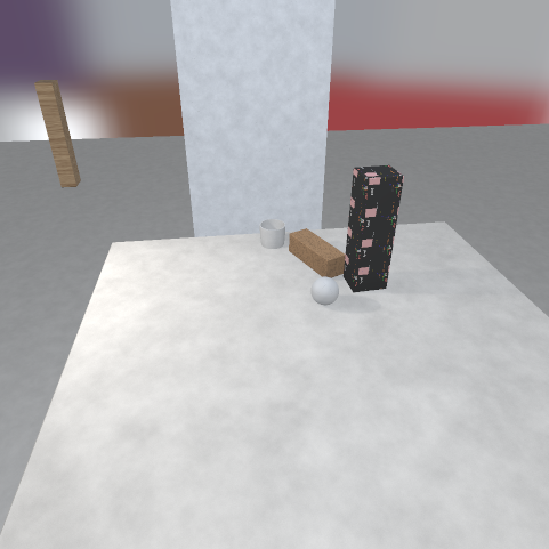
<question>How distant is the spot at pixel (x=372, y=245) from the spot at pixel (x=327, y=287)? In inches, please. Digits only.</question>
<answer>4</answer>
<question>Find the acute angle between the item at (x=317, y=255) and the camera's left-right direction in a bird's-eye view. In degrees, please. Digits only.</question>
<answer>58</answer>
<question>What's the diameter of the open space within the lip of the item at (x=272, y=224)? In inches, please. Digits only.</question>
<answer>2</answer>
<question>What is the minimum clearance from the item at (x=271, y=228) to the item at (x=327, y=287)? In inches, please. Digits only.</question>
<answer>7</answer>
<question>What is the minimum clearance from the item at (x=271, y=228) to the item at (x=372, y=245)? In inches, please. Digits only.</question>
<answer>7</answer>
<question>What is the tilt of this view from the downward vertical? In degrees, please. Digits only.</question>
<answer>57</answer>
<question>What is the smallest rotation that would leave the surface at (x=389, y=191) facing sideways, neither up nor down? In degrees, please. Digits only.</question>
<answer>0</answer>
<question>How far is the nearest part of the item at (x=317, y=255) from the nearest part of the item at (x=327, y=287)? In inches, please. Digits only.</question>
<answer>2</answer>
